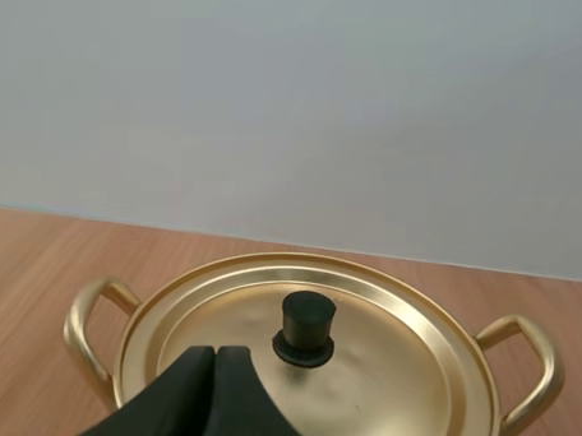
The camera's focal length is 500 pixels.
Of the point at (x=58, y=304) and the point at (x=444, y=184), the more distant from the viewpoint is the point at (x=444, y=184).
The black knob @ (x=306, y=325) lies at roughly 20.8 cm from the camera.
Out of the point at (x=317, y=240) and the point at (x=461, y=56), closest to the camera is the point at (x=461, y=56).
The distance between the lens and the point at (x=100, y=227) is 43.8 cm.
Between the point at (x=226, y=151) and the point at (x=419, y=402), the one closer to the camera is the point at (x=419, y=402).
